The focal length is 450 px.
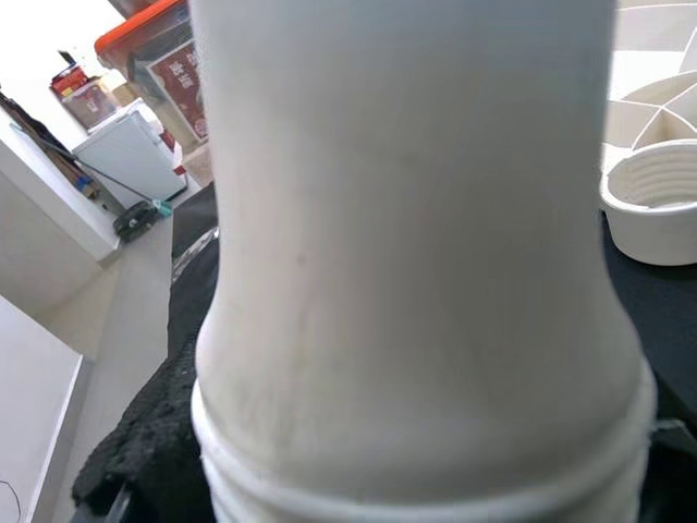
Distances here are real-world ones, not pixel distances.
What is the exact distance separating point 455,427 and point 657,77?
0.359 metres

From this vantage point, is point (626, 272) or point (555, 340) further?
point (626, 272)

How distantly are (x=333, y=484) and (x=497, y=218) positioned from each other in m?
0.050

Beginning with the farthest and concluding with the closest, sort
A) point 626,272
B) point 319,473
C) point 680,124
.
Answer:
point 680,124 > point 626,272 > point 319,473

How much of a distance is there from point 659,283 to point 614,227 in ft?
0.113

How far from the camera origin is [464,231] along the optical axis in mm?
64

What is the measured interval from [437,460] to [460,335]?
0.057 feet

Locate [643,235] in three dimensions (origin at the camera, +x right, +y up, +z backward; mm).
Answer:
(140, 13, -213)

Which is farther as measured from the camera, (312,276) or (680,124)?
(680,124)

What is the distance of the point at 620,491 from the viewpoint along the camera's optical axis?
0.197 feet

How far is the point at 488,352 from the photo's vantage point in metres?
0.065

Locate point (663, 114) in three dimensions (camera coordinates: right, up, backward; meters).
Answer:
(0.190, 0.090, -0.270)

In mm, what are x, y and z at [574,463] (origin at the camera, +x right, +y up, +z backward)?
(31, -28, -62)

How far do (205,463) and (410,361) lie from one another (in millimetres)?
34

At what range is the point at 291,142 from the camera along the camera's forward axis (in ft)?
0.248

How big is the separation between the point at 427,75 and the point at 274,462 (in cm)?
6.5

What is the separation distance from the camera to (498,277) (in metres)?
0.062

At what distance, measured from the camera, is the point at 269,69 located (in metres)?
0.075

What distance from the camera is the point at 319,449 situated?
0.062 meters

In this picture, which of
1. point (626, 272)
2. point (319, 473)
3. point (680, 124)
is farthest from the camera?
point (680, 124)

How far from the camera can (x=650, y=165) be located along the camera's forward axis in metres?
0.233

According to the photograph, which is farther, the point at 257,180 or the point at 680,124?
the point at 680,124

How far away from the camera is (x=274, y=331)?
0.067 meters
